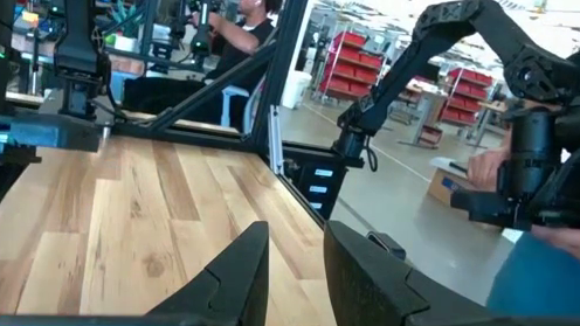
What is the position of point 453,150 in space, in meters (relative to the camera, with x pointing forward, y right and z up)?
(4.762, 1.984, 0.154)

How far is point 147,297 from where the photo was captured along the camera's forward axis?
1.095 ft

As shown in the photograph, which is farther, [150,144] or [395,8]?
[395,8]

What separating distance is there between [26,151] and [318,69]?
14.601 ft

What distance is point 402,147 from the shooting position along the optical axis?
464.2cm

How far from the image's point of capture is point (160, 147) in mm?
701

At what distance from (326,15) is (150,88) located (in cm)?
321.5

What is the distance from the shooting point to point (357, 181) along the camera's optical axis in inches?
143.49

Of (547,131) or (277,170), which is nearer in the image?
(547,131)

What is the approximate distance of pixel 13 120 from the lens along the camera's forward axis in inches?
8.52

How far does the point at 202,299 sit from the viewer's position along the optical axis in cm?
6.1

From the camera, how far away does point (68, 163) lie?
1.758 feet

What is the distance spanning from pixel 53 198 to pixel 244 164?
0.367 metres

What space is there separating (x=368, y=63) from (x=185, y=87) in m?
3.237

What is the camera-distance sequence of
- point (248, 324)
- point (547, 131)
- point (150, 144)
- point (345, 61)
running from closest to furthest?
point (248, 324) → point (547, 131) → point (150, 144) → point (345, 61)

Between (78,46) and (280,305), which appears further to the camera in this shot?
(78,46)

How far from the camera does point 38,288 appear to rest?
305 mm

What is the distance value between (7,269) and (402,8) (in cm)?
487.4

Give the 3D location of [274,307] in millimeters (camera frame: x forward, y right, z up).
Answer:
(373, -16, -145)

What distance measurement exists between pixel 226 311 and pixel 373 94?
32.88 inches

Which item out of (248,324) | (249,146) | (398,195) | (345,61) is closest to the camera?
(248,324)

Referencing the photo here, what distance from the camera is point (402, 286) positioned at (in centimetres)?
6.9

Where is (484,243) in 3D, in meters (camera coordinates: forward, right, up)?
(3.073, 1.537, -0.641)
